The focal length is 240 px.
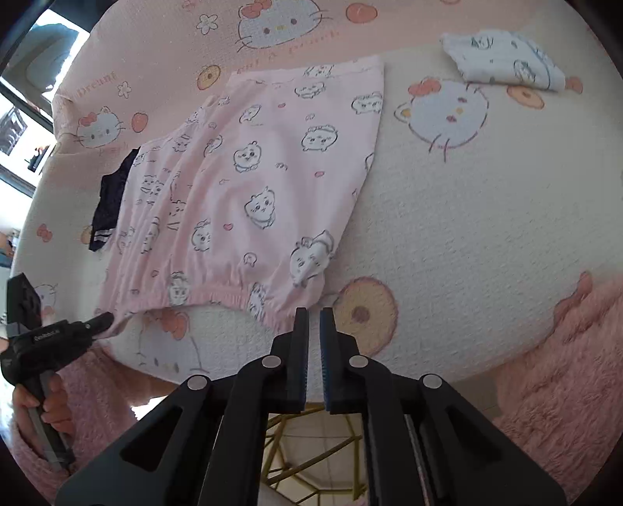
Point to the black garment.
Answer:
(111, 199)

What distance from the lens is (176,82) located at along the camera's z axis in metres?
0.479

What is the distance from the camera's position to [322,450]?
78.2 centimetres

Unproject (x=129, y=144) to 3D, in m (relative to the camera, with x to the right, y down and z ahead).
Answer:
(-0.598, -0.366, 0.558)

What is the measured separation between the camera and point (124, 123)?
528 mm

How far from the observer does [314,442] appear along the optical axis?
808mm

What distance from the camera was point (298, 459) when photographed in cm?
80.1

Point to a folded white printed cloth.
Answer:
(506, 62)

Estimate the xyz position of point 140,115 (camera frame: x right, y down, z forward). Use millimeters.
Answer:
(-544, -448, 524)

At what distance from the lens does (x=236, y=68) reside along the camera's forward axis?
1.538 feet

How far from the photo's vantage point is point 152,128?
0.546 m

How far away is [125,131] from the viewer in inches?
21.29
